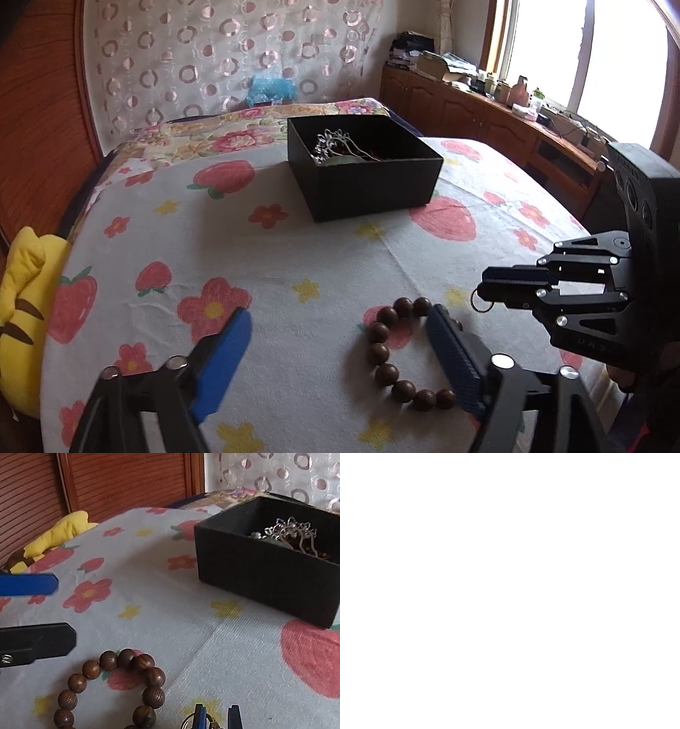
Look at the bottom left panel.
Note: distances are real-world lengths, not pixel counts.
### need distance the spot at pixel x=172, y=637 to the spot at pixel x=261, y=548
~3.7 inches

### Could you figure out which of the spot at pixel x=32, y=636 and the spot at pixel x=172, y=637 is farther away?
the spot at pixel x=172, y=637

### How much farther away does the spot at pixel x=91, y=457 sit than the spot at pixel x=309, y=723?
~29.8 inches

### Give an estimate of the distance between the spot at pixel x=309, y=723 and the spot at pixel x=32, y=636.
~6.2 inches

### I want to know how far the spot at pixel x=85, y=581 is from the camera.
~11.2 inches

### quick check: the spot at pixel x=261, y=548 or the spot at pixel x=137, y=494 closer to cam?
the spot at pixel x=261, y=548

